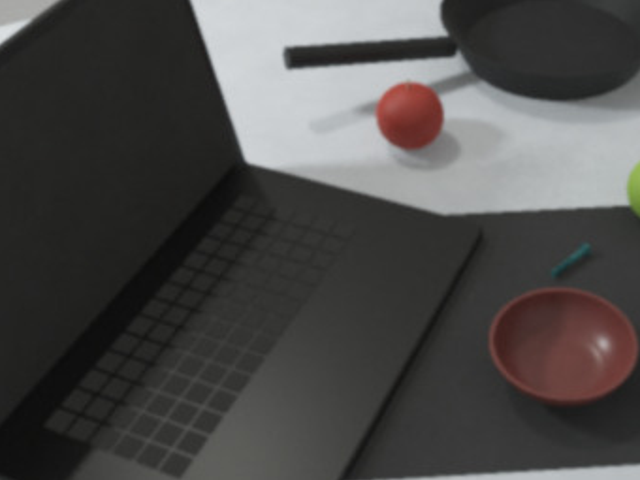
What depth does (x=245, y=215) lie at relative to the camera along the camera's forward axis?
2.677 feet

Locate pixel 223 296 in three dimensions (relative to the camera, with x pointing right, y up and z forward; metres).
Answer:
(-0.074, -0.044, 0.747)

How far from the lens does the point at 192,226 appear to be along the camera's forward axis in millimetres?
812

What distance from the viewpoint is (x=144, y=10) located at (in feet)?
2.399

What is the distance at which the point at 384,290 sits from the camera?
2.406ft

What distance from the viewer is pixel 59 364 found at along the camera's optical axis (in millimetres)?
710

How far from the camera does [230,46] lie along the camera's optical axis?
1.040m

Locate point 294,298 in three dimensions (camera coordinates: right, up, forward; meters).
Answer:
(-0.019, -0.046, 0.737)

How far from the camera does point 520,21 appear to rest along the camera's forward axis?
1.019 m

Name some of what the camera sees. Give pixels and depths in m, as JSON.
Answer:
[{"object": "laptop", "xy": [128, 281], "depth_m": 0.761}]

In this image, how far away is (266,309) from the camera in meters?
0.731
